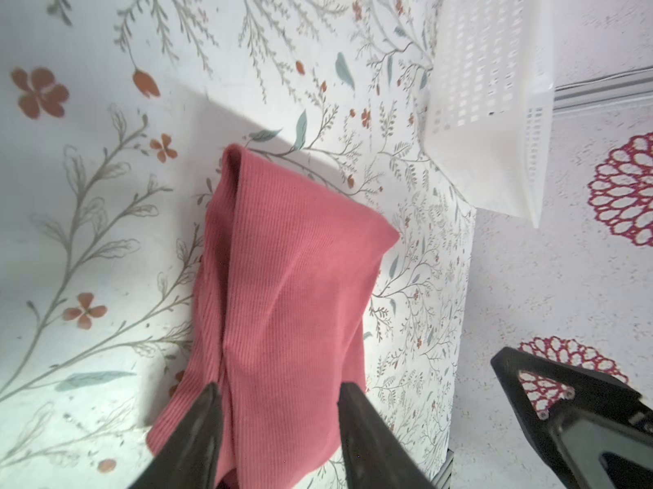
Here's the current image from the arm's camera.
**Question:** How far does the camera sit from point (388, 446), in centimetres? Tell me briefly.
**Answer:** The distance from the camera to point (388, 446) is 6.8 centimetres.

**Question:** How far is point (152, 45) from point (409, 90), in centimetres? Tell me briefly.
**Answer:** Point (152, 45) and point (409, 90) sit about 29.4 centimetres from each other.

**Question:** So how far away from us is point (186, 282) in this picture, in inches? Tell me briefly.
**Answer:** Measured from the camera, point (186, 282) is 5.3 inches away.

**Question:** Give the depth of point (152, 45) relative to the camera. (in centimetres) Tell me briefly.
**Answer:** Seen from the camera, point (152, 45) lies at a depth of 11.3 centimetres.

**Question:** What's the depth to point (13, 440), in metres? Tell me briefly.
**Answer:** Point (13, 440) is at a depth of 0.085 metres.

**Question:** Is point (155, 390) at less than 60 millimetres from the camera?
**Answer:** nope

